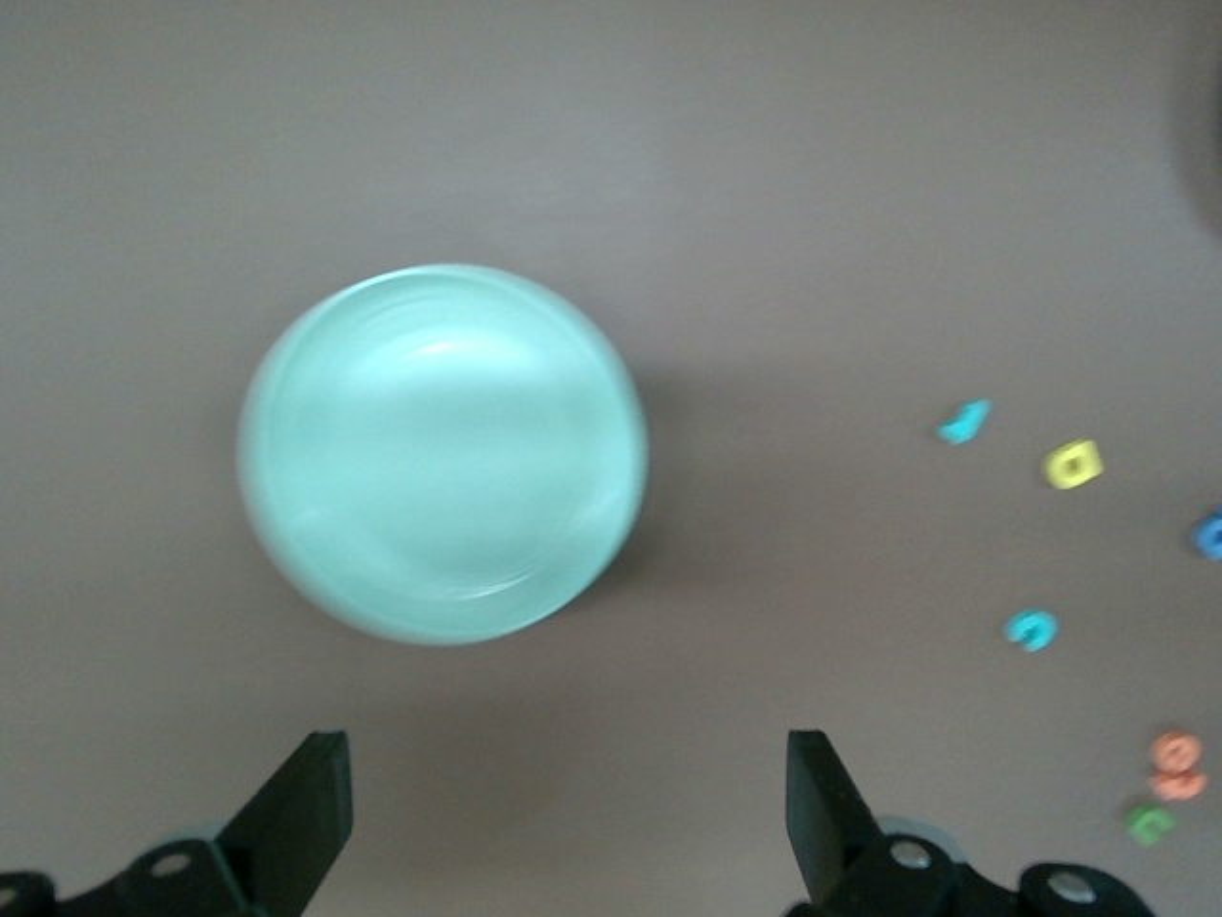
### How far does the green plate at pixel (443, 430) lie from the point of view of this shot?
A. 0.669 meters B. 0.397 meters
B.

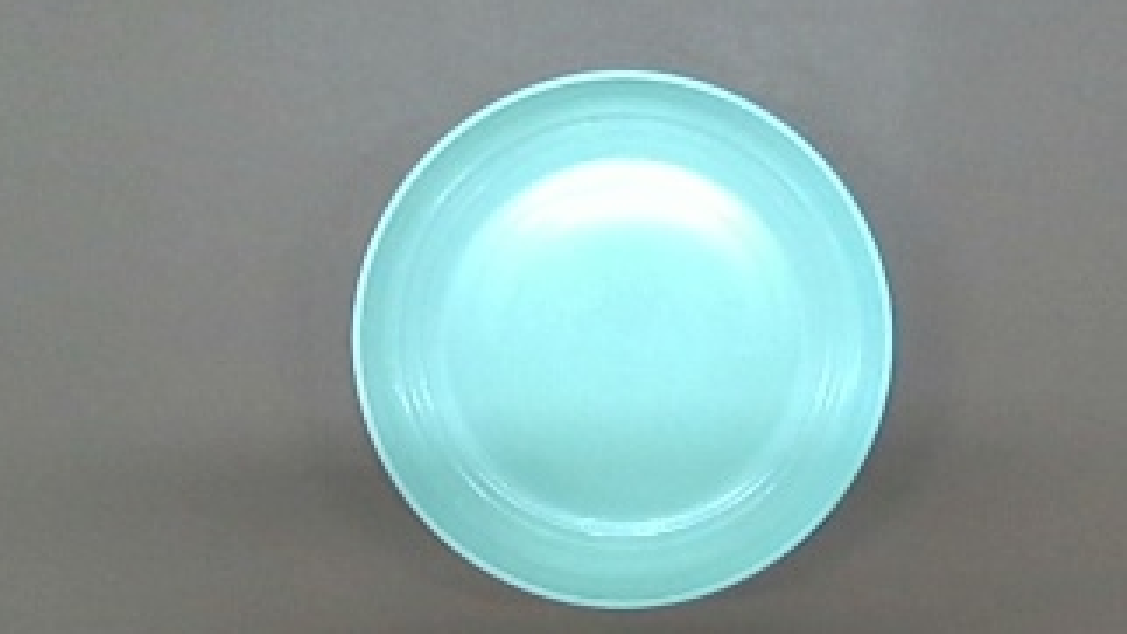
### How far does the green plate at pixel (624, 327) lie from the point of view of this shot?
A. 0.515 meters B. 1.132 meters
A.

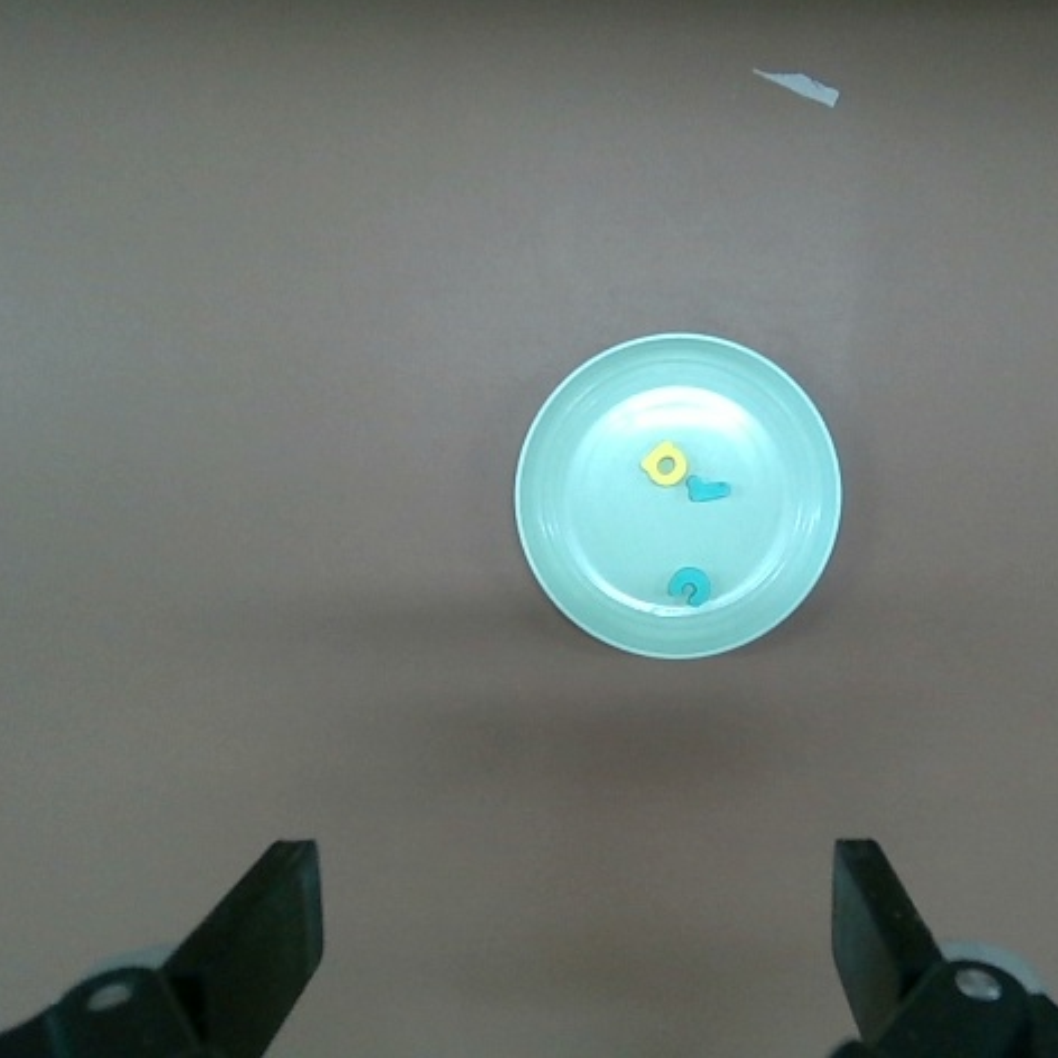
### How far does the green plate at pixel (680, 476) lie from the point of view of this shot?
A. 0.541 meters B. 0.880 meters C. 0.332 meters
A.

